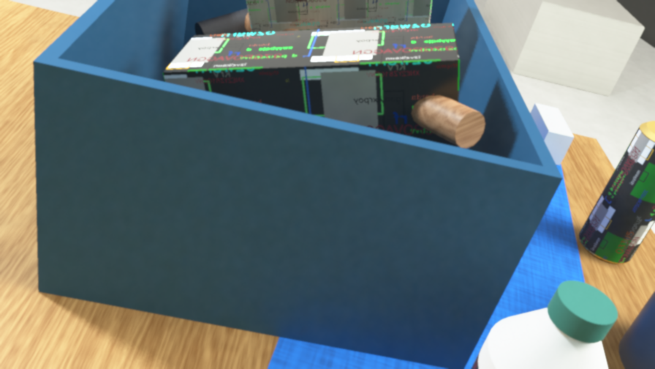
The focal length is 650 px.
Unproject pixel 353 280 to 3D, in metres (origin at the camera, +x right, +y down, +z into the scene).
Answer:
(0.017, 0.062, 0.421)

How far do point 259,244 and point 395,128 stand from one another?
4.87 inches

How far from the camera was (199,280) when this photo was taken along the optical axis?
426 mm

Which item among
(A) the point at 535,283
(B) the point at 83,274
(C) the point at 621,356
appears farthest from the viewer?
(A) the point at 535,283

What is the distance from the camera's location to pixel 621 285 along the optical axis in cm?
60.0

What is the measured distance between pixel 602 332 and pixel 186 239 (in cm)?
24.3

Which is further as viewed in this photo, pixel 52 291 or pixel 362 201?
pixel 52 291

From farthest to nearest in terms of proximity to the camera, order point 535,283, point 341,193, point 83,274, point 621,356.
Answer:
1. point 535,283
2. point 621,356
3. point 83,274
4. point 341,193

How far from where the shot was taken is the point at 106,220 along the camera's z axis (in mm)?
400

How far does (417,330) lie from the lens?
1.456 feet

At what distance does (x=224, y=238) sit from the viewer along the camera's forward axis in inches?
15.96

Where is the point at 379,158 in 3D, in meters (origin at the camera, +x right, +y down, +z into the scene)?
(0.029, -0.015, 0.370)

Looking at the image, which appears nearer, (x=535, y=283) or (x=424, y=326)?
(x=424, y=326)

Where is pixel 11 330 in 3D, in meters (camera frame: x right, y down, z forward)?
(-0.198, 0.092, 0.406)

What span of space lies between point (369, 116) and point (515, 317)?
0.167 metres

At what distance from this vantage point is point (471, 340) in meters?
0.448

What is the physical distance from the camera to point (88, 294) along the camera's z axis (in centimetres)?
43.6

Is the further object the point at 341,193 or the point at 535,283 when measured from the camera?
the point at 535,283

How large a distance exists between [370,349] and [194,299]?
0.128m

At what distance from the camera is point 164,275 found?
42.4 centimetres

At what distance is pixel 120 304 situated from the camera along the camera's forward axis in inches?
17.31

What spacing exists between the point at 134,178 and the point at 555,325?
0.806ft

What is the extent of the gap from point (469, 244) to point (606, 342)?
20.9 cm
